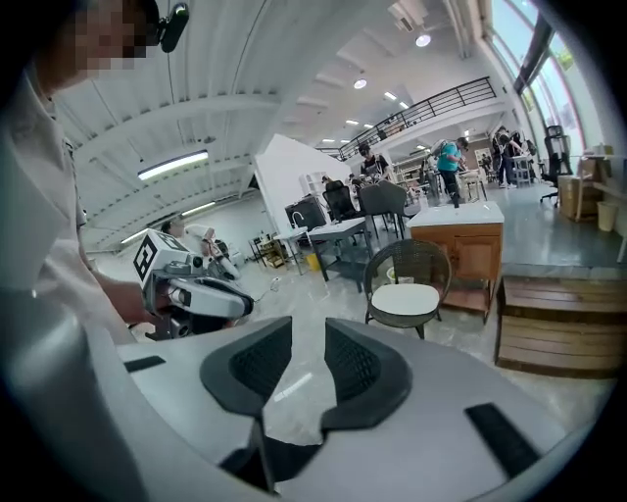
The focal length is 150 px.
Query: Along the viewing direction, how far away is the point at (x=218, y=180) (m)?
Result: About 3.902 m
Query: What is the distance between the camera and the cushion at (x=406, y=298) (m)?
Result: About 0.791 m
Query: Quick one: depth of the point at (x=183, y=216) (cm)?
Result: About 441.8 cm
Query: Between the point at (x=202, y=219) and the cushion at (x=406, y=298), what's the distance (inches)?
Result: About 245.5 in
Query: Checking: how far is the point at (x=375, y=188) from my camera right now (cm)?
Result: About 177.5 cm
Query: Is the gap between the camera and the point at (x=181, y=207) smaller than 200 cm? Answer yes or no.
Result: No
